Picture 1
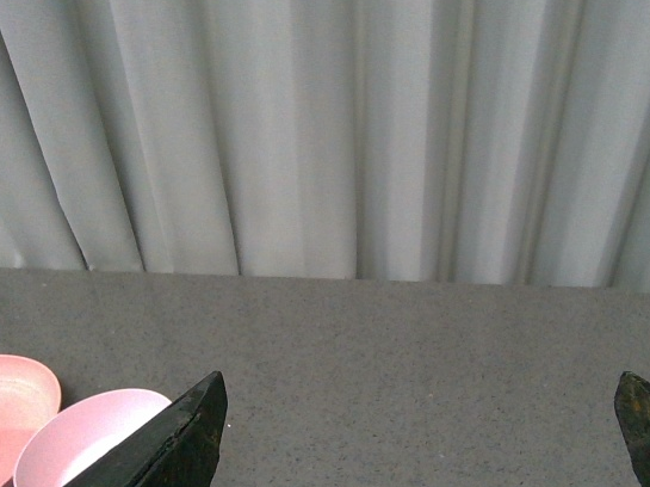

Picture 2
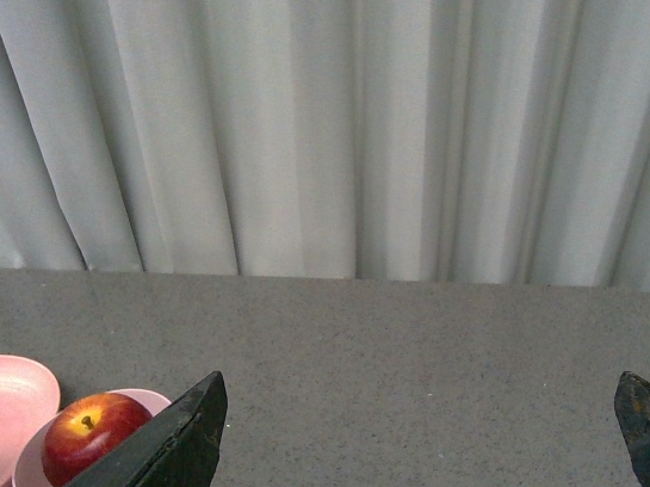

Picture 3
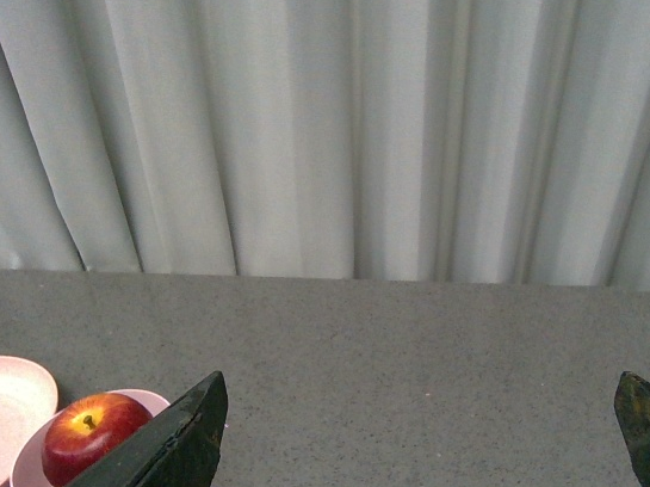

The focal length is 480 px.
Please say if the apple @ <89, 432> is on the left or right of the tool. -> Left
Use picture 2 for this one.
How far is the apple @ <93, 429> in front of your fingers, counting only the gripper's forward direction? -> 16.6 cm
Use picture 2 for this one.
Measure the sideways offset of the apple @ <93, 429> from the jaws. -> 21.3 cm left
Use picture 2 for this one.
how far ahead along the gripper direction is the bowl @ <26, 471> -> 16.7 cm
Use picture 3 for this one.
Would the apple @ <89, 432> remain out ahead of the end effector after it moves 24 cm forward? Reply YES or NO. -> NO
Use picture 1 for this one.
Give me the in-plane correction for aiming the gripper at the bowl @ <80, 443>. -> 26.7 cm left and 26.6 cm down
